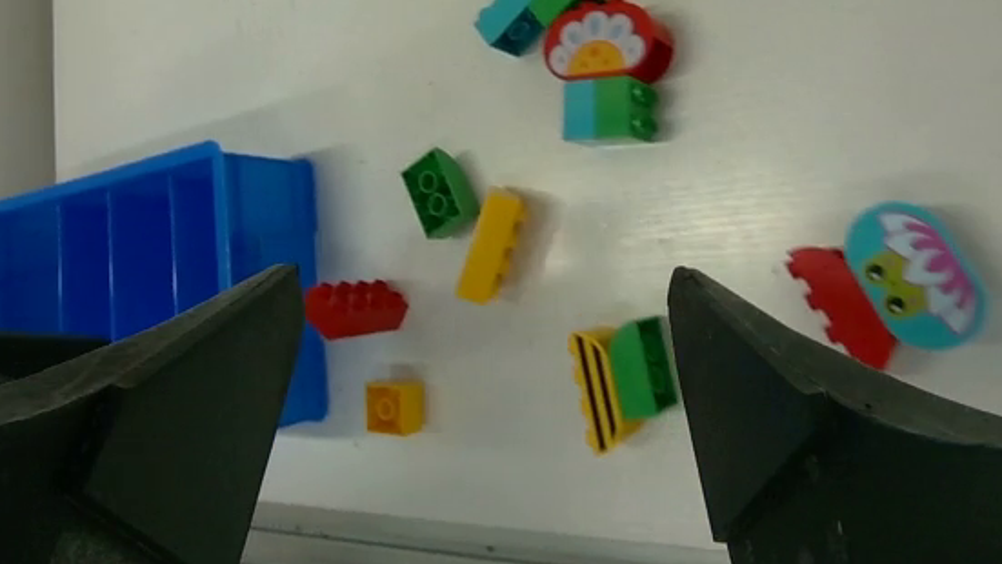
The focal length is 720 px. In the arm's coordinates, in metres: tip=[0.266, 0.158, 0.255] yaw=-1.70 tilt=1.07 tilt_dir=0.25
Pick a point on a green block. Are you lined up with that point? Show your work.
Green block: pixel (648, 362)
Going straight down, the gripper lands at: (780, 268)
Gap right in the image ≈ -0.057 m
Gap up in the image ≈ -0.048 m
Image right, in the arm's axes = (cos(yaw), sin(yaw)) = (cos(-1.70), sin(-1.70)) = (-0.129, -0.992)
Image up, in the arm's axes = (-sin(yaw), cos(yaw)) = (0.992, -0.129)
Move = gap right · image right + gap up · image up = -0.057 · (-0.129, -0.992) + (-0.048) · (0.992, -0.129) = (-0.040, 0.063) m
Goal = tip + move = (0.266, 0.158) + (-0.040, 0.063) = (0.226, 0.221) m
Length of the move = √((-0.040)² + 0.063²) = 0.075 m
Lined up (within 0.02 m)? 0.075 ≥ 0.02, so no
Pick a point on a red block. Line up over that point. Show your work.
Red block: pixel (831, 301)
Going straight down, the gripper lands at: (780, 268)
Gap right in the image ≈ 0.028 m
Gap up in the image ≈ -0.014 m
Image right, in the arm's axes = (cos(yaw), sin(yaw)) = (cos(-1.70), sin(-1.70)) = (-0.129, -0.992)
Image up, in the arm's axes = (-sin(yaw), cos(yaw)) = (0.992, -0.129)
Move = gap right · image right + gap up · image up = 0.028 · (-0.129, -0.992) + (-0.014) · (0.992, -0.129) = (-0.018, -0.026) m
Goal = tip + move = (0.266, 0.158) + (-0.018, -0.026) = (0.248, 0.132) m
Length of the move = √((-0.018)² + (-0.026)²) = 0.032 m
Lined up already (within 0.02 m)? 0.032 ≥ 0.02, so no
